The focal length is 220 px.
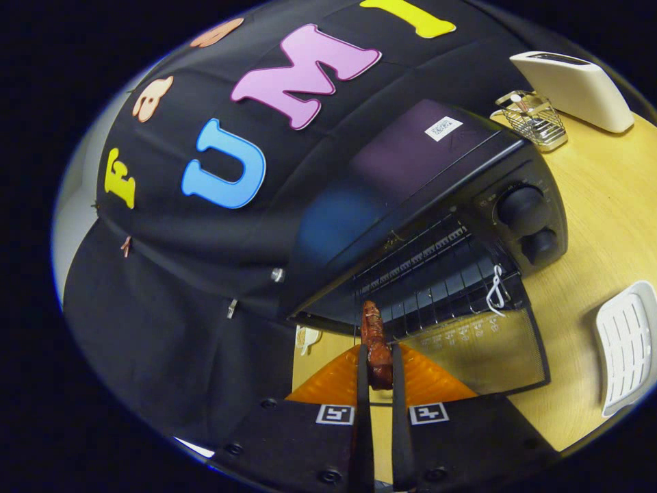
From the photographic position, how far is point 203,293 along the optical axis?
96.9 centimetres

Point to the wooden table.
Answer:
(619, 225)

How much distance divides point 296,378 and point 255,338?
388 mm

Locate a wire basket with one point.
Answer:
(534,120)

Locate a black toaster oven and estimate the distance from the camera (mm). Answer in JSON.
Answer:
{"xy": [427, 179], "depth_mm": 137}

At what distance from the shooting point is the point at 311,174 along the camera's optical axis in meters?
0.638

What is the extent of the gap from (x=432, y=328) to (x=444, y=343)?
0.098 ft

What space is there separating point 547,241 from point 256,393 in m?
1.157

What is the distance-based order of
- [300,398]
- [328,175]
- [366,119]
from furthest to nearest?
[328,175], [366,119], [300,398]

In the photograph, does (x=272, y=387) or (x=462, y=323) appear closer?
(x=462, y=323)

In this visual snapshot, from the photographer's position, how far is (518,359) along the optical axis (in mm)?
140

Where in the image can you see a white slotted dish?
[632,346]

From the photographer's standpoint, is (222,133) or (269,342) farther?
(269,342)

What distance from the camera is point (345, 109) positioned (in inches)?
19.17

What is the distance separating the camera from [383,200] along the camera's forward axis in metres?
0.175

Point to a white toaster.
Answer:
(576, 86)

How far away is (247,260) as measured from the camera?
86.4cm

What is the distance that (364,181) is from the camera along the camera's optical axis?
231 mm

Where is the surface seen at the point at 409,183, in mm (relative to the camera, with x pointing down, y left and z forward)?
(-54, -58, 153)

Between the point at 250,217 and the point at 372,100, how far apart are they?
56.9 cm

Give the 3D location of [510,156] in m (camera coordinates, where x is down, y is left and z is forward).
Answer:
(-0.063, -0.099, 0.087)

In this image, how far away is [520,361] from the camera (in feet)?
0.448
